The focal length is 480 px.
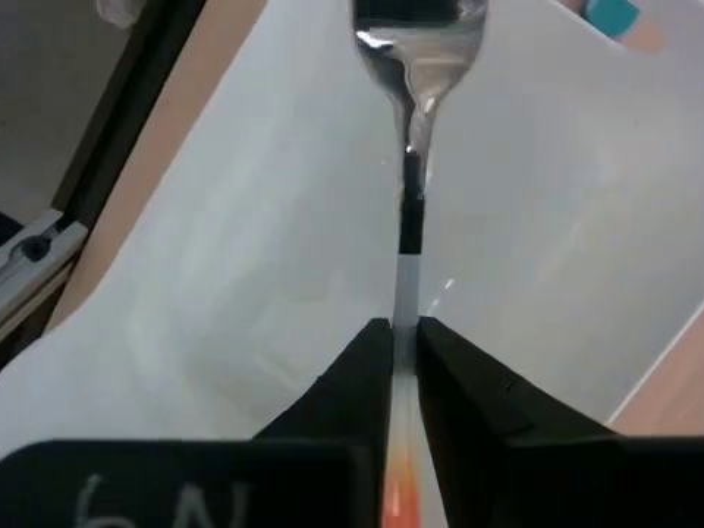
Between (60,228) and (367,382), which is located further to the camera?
(60,228)

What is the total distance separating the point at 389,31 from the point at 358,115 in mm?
101

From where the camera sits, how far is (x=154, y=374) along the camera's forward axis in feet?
0.673

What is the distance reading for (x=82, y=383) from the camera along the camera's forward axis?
0.655ft

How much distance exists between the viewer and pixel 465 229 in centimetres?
18.9

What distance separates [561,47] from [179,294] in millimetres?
181

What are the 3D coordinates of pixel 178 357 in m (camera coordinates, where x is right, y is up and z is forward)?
(-0.073, -0.039, 0.203)

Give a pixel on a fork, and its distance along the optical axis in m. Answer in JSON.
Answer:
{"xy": [412, 88], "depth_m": 0.086}

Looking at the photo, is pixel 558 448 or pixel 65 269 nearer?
pixel 558 448

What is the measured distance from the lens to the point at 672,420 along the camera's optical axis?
0.199 metres

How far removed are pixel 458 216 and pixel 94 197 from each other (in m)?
0.152

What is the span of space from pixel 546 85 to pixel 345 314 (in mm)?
119

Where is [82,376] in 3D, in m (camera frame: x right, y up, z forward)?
(-0.111, -0.046, 0.199)

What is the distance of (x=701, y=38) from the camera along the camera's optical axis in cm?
11.0

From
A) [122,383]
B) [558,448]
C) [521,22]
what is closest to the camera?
[558,448]

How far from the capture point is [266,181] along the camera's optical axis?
191mm

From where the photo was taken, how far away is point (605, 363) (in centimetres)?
19.7

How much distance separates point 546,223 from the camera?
189 mm
